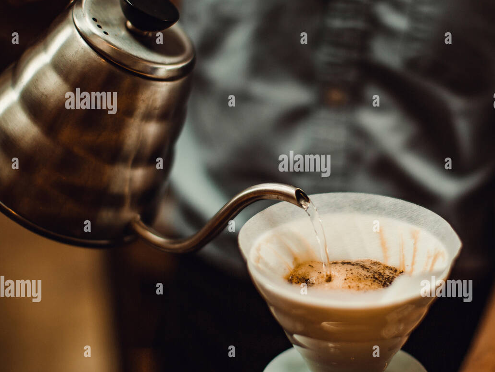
Depth reading at the kettle spout at (221, 217) (millimetres)? No need to be exact.
About 340mm
